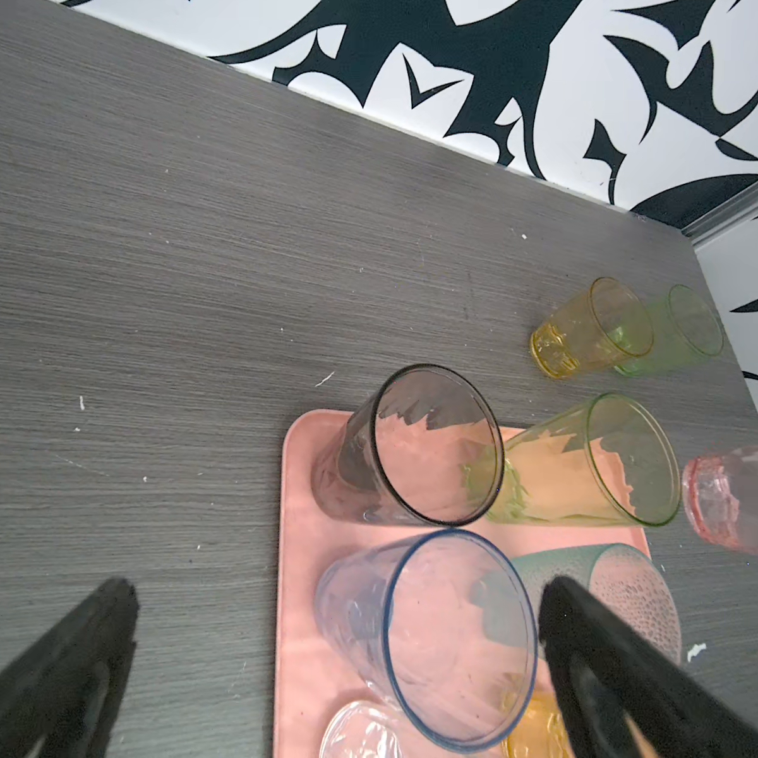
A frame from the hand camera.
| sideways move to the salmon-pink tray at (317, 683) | 1.0 cm to the left |
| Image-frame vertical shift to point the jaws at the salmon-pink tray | down |
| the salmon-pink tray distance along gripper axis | 10.5 cm |
